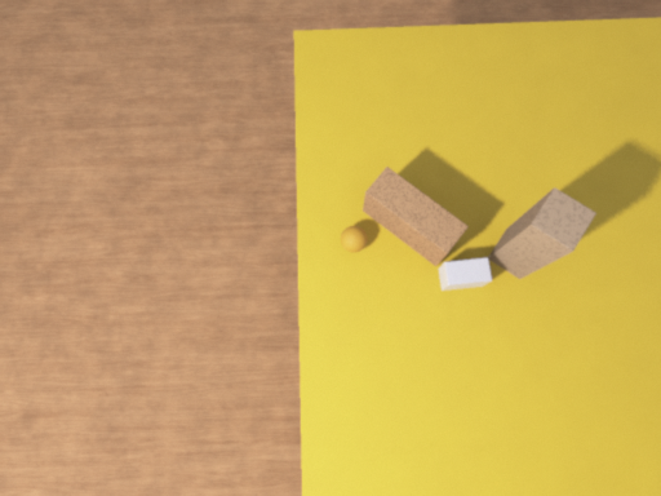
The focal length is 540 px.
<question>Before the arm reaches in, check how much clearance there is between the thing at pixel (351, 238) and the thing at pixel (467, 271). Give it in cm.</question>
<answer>Approx. 11.3 cm.</answer>
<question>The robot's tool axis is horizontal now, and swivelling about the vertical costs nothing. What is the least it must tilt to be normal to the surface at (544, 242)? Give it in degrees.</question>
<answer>Approx. 1°.</answer>
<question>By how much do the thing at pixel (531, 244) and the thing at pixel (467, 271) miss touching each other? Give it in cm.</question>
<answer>Approx. 1.6 cm.</answer>
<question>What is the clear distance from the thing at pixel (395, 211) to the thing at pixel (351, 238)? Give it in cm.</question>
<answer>Approx. 2.8 cm.</answer>
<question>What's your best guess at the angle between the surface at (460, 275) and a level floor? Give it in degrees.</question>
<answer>Approx. 1°.</answer>
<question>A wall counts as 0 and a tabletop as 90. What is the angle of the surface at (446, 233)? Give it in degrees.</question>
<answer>Approx. 90°.</answer>
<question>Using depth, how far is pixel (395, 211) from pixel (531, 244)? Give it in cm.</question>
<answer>Approx. 17.9 cm.</answer>
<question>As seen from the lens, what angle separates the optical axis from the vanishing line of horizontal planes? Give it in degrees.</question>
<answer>Approx. 77°.</answer>
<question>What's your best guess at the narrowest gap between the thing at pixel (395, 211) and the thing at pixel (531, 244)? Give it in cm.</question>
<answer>Approx. 5.4 cm.</answer>
